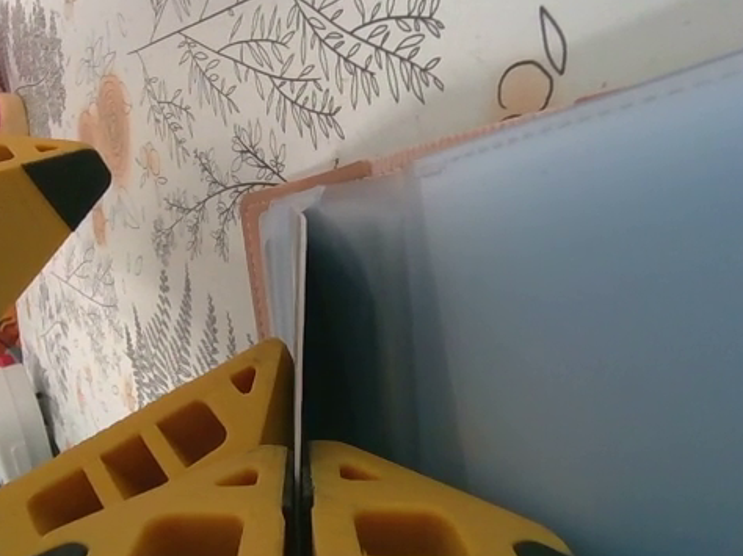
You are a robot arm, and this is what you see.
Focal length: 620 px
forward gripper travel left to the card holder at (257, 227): 7.6cm
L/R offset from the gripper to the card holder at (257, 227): Left: 1.0cm
